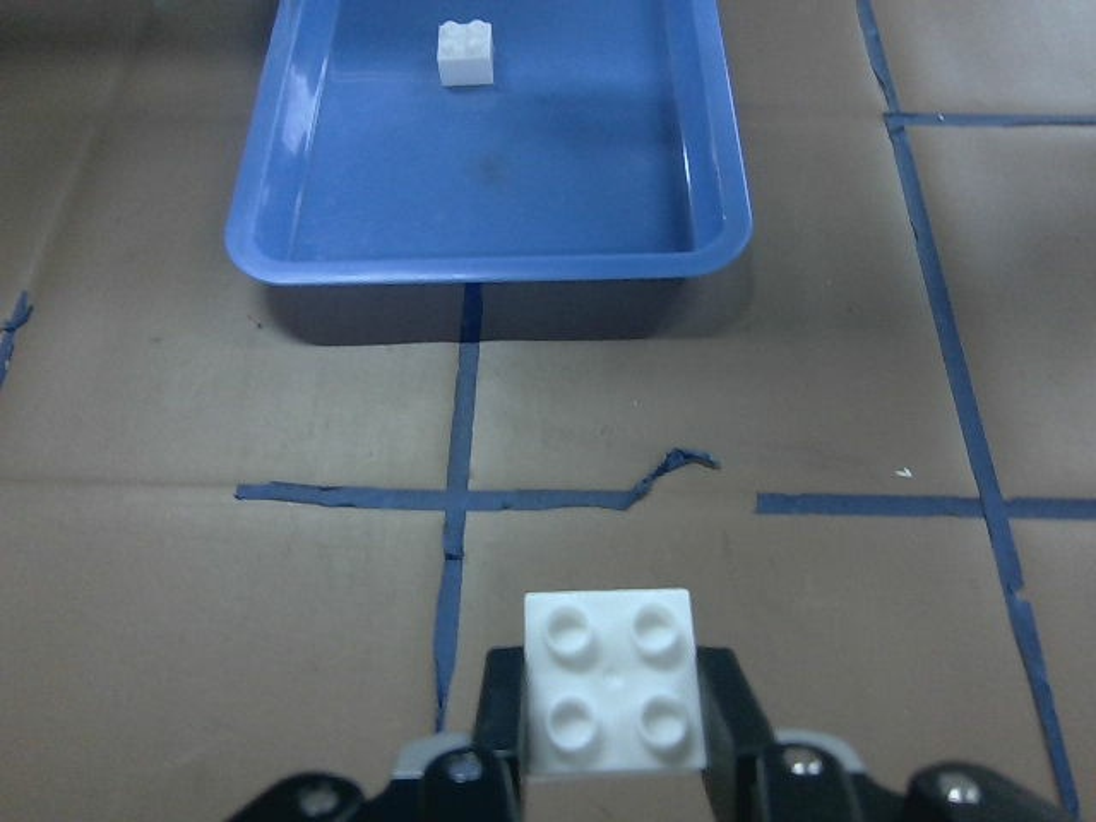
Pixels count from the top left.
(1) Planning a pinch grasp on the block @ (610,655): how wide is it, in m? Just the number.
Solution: 0.030
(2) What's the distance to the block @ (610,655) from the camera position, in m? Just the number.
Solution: 0.144
